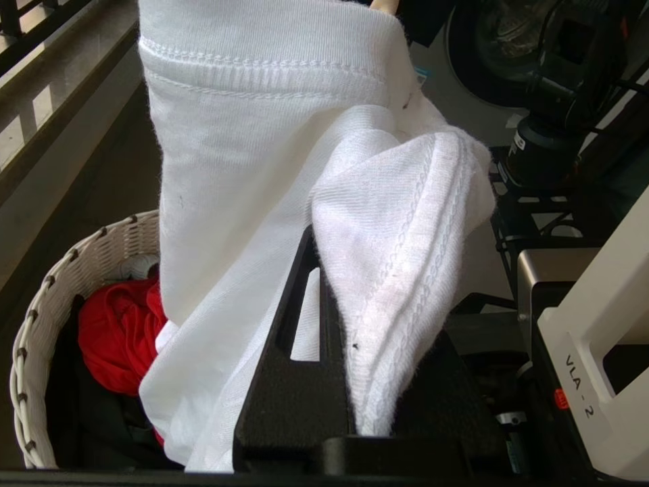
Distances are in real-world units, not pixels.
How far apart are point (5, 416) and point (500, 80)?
1513mm

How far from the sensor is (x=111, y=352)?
0.430 metres

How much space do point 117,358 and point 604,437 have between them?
46.0cm

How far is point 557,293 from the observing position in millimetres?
525

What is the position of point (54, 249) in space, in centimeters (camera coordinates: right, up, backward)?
(-52.7, -1.2, -82.8)

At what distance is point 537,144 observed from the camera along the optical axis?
59.2cm

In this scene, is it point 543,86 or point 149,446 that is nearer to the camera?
point 149,446

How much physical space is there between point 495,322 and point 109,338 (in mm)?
577

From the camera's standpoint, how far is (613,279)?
1.250 ft

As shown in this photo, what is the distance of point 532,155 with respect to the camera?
60.6cm

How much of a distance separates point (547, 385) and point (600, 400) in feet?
0.283

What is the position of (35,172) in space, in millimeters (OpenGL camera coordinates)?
(-471, 117, -691)

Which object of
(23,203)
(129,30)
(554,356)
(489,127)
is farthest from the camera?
(489,127)

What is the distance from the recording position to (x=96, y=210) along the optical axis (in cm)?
93.9

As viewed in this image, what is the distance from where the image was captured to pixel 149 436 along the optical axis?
0.387 metres

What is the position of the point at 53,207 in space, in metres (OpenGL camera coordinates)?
(-0.506, 0.067, -0.794)

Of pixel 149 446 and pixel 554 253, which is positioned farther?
pixel 554 253

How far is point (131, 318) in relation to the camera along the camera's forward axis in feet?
1.497

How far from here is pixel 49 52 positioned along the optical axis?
2.529ft

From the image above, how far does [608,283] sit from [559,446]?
0.632ft

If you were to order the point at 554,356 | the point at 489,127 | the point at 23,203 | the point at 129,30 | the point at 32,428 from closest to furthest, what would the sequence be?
the point at 32,428
the point at 554,356
the point at 23,203
the point at 129,30
the point at 489,127

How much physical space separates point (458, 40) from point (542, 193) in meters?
0.864

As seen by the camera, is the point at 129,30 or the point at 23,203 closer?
the point at 23,203
